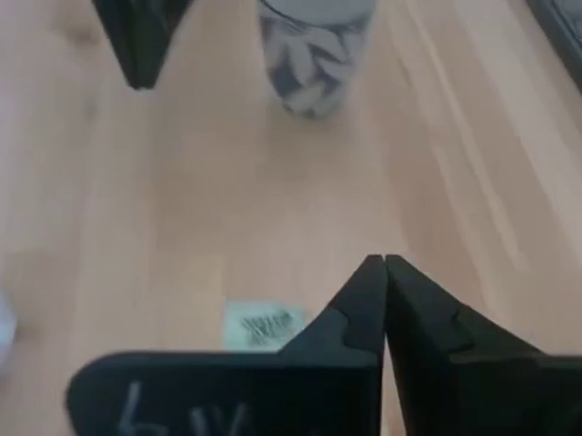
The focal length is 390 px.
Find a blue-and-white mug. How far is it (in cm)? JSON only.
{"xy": [314, 29], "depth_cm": 25.7}
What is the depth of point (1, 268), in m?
0.258
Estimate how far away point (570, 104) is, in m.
0.412
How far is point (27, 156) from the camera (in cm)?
29.8
